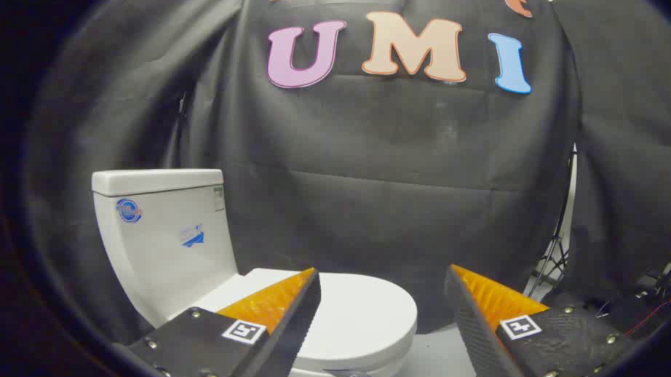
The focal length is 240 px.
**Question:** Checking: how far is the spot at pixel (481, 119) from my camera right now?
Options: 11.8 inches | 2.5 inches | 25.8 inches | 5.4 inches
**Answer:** 25.8 inches

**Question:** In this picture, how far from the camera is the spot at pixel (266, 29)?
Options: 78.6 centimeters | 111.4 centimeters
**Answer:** 78.6 centimeters

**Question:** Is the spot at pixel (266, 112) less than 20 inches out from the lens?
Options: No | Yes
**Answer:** No

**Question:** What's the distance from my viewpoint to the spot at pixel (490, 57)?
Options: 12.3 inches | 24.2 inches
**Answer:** 24.2 inches

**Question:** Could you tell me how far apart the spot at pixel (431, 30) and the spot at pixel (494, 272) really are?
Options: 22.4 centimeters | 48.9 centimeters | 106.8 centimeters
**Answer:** 106.8 centimeters

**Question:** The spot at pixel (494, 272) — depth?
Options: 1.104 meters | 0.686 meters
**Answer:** 0.686 meters

